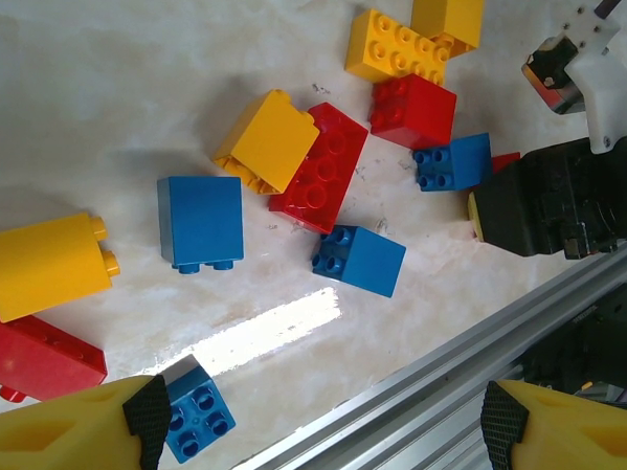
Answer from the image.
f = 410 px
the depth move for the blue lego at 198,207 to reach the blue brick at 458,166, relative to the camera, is farther
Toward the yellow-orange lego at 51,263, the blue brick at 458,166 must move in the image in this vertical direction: down.
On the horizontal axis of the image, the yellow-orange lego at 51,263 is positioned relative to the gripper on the left.
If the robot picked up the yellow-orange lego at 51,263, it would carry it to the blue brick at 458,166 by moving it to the right in the frame.
